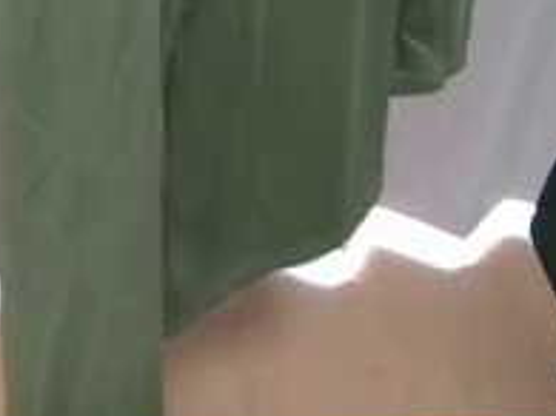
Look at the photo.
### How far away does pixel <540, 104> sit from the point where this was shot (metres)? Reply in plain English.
That's 1.025 meters.

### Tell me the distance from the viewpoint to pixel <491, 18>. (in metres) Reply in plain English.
It's 0.952 meters away.

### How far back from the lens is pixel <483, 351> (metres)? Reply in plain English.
I'd estimate 1.030 meters.

